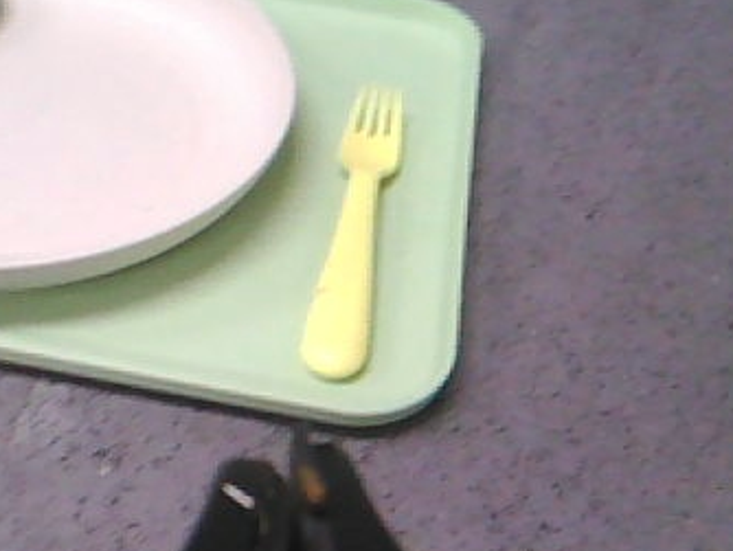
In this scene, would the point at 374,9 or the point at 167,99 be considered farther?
the point at 374,9

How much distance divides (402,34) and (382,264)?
6.44 inches

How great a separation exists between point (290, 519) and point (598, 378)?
0.290 meters

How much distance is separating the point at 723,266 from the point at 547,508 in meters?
0.144

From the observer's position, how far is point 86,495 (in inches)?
12.29

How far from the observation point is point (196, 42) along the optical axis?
48.6 cm

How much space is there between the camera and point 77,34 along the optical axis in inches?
18.95

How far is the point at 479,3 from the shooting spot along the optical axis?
0.556 meters

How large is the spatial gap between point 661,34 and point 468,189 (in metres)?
0.177

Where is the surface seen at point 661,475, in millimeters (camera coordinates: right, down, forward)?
(90, 61, 348)

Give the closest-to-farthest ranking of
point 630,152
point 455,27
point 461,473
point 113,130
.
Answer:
point 461,473 → point 113,130 → point 630,152 → point 455,27

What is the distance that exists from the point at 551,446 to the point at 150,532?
5.06 inches

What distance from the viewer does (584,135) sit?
0.480m

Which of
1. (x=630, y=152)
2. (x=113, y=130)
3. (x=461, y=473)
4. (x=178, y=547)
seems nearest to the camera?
(x=178, y=547)

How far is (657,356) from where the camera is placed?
38.6 centimetres

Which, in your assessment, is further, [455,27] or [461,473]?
[455,27]

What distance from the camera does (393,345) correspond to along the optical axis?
1.208 feet

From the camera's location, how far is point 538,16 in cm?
55.2

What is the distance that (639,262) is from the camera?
42.2 cm

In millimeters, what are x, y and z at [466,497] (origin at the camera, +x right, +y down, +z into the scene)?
(29, 66, 331)

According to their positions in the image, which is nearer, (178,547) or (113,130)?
(178,547)

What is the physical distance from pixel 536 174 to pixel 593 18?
14.2 centimetres

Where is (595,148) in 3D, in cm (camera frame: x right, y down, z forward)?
(9.8, -5.5, 47.4)
